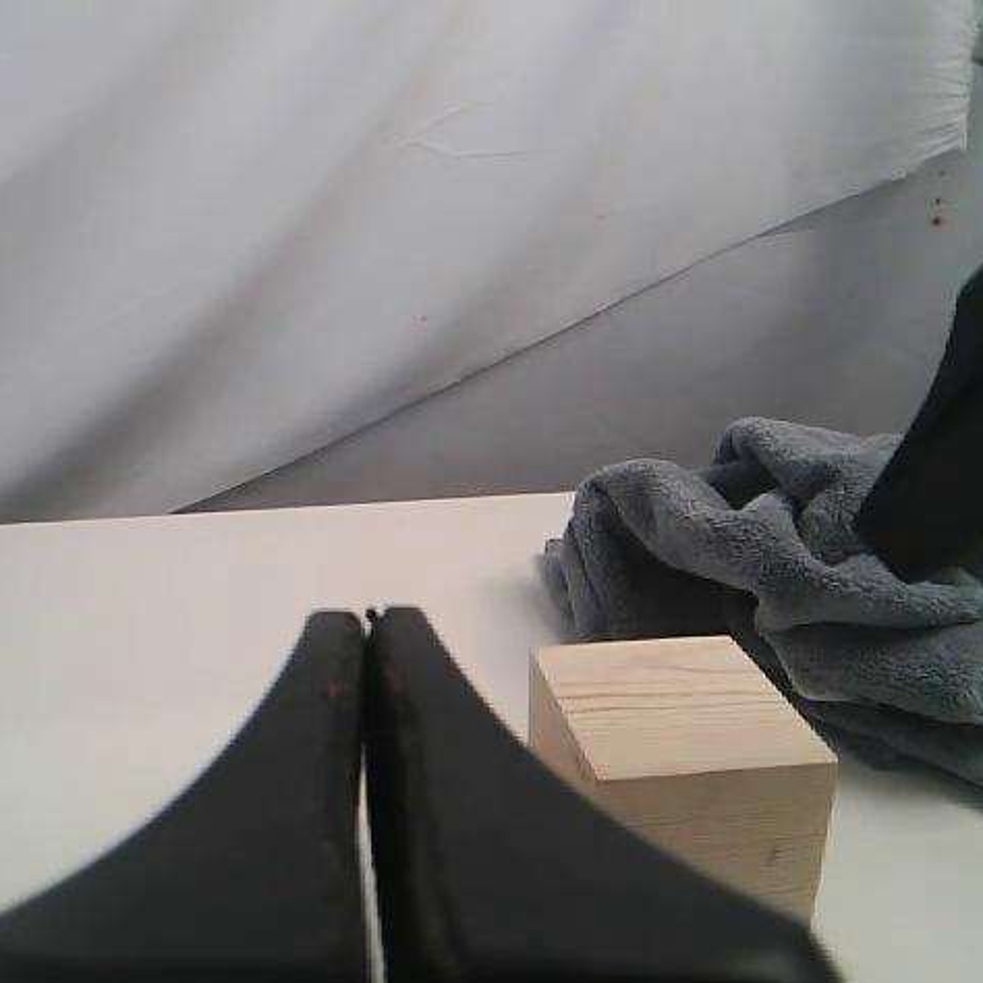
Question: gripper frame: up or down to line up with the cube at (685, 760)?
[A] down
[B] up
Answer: A

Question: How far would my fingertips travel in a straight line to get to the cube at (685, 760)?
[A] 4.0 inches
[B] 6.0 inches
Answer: B

